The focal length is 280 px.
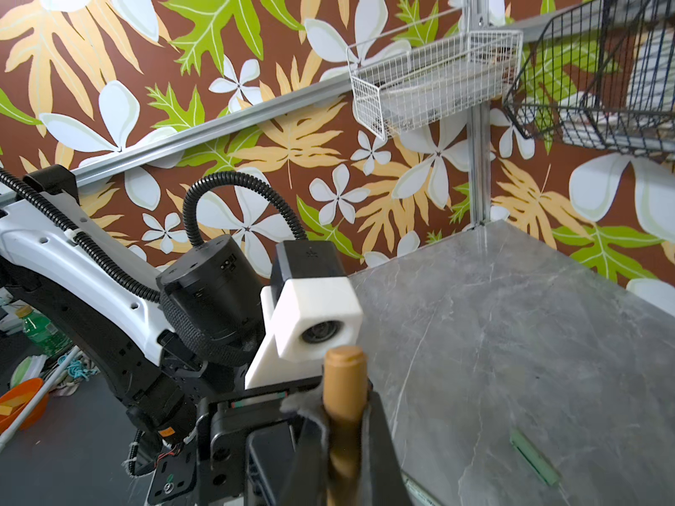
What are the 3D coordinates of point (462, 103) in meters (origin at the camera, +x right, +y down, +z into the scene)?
(0.220, -0.247, 0.504)

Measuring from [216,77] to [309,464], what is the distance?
63.6cm

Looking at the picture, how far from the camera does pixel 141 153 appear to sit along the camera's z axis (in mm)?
544

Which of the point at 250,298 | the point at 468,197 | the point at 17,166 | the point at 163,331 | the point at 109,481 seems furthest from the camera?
the point at 468,197

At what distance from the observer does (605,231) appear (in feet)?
1.617

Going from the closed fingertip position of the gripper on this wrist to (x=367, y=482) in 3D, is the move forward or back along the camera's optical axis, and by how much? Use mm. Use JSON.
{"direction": "back", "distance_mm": 33}

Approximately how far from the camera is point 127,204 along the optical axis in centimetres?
60.1

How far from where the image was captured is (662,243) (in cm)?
41.5

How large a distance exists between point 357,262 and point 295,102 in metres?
0.411

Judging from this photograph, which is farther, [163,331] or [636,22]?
[636,22]

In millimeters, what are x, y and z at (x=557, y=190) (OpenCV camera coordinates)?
(427, -114, 556)

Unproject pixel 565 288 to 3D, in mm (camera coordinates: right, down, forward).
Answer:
(414, 59, 519)

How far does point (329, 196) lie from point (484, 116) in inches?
15.89

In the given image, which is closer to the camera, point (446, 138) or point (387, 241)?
point (446, 138)

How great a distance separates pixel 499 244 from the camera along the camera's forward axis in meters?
0.668

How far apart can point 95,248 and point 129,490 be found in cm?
41.3

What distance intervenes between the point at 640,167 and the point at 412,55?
1.371 ft

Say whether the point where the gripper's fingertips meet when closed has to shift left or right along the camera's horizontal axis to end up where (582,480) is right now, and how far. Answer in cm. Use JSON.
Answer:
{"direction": "right", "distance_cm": 27.1}

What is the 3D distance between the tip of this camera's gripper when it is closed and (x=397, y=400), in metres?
0.397

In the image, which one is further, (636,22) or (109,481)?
(109,481)

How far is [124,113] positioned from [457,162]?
738mm

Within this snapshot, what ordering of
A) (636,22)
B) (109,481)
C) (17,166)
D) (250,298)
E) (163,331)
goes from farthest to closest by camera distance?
(17,166) → (109,481) → (636,22) → (163,331) → (250,298)

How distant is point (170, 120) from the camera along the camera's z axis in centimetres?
55.2

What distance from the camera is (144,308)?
260mm

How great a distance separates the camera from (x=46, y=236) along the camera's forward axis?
0.848 feet

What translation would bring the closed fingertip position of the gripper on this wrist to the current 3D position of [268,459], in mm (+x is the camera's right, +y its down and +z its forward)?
(-29, 38, 35)

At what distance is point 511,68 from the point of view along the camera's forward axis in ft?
1.618
